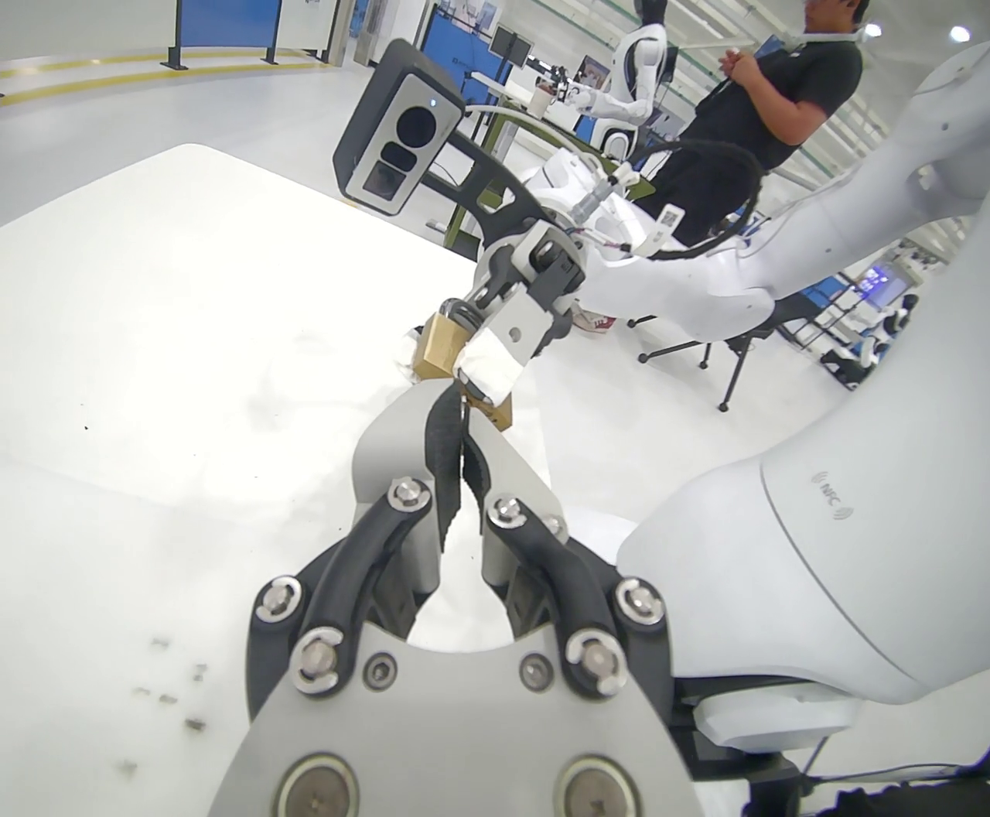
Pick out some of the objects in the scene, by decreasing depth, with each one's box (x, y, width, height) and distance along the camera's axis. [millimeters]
blue partition panel: [422, 11, 79, 93]; 4326 mm
computer monitor: [490, 26, 42, 42]; 3430 mm

